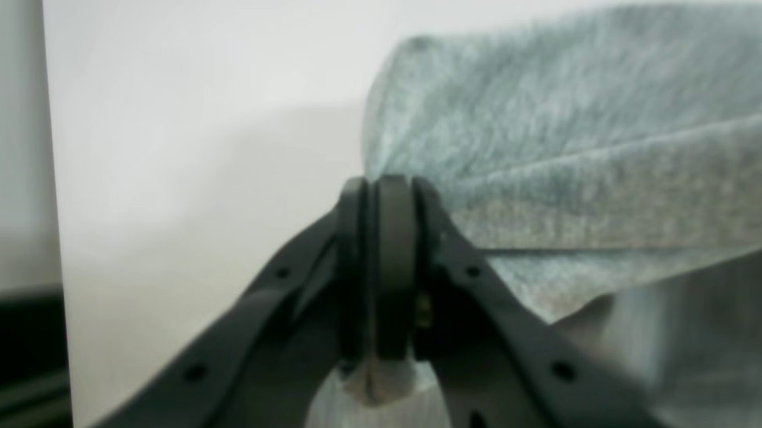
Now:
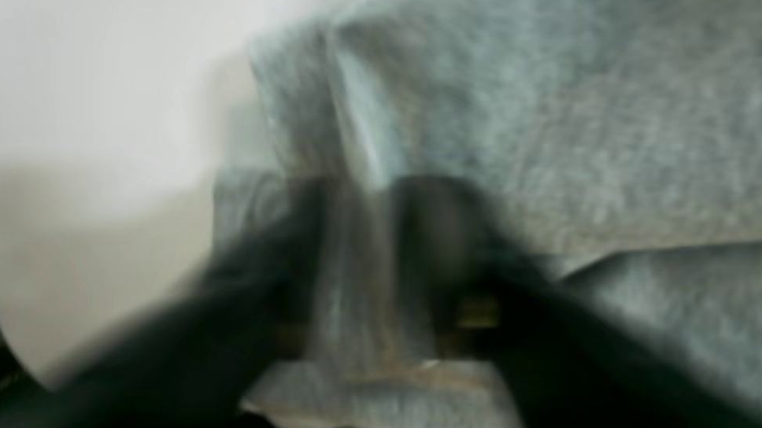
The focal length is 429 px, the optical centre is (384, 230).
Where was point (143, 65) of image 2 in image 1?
[248, 250]
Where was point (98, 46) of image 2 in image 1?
[214, 230]
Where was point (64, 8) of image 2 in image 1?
[191, 199]
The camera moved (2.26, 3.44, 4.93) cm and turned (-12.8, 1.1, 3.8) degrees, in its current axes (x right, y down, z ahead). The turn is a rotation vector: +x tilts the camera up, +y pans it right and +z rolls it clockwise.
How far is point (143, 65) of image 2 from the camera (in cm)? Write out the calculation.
In image 1: (248, 250)
Lens distortion: small
Corrected for the turn = (248, 250) rotated by (12.8, -1.1, -3.8) degrees = (236, 163)
Disparity in y = 163 − 65 = 98 px
Pixels from centre = 163 − 230 = -67 px
Depth = (focal length × move down − pixels from centre × move ahead) ÷ disparity = (429 × 3.44 − (-67) × 4.93) ÷ 98 = (1475.76 − (-330.31)) ÷ 98 = 1806.07 ÷ 98 = 18.4 cm
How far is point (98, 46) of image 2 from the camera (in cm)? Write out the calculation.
In image 1: (214, 230)
Lens distortion: small
Corrected for the turn = (214, 230) rotated by (12.8, -1.1, -3.8) degrees = (198, 144)
Disparity in x = 198 − 98 = 100 px
Pixels from centre = 198 − 384 = -186 px
Depth = (focal length × move right − pixels from centre × move ahead) ÷ disparity = (429 × 2.26 − (-186) × 4.93) ÷ 100 = (969.54 − (-916.98)) ÷ 100 = 1886.52 ÷ 100 = 18.9 cm
